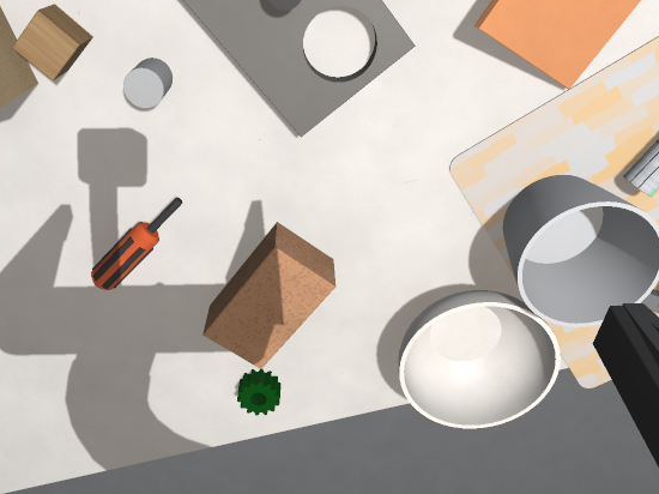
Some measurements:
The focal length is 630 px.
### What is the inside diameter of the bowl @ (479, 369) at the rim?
Roughly 4 inches

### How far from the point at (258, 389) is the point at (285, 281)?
Roughly 4 inches

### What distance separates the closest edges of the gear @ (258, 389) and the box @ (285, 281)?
Roughly 1 inch

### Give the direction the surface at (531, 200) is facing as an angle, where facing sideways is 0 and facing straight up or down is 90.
Roughly 9°

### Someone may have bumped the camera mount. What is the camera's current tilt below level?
Roughly 62°

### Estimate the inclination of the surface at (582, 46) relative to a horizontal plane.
Roughly 19°

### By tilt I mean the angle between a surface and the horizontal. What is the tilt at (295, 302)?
Roughly 0°

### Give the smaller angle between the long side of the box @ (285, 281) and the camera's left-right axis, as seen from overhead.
Roughly 52°

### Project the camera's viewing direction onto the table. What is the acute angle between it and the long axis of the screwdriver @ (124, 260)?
Roughly 49°

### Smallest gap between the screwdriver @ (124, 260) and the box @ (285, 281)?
Roughly 2 inches

